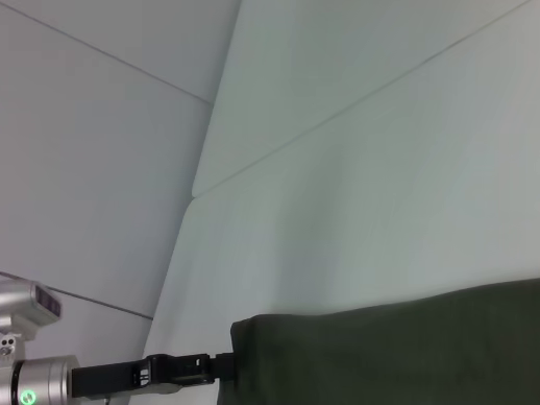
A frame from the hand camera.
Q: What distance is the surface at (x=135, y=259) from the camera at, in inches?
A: around 41.5in
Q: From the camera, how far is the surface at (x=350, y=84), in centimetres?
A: around 70.9cm
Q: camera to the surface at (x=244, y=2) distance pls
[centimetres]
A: around 122.1cm
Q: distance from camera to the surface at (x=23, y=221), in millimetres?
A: around 984mm
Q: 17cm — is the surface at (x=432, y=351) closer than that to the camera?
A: nope
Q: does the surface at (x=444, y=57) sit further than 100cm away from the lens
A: nope
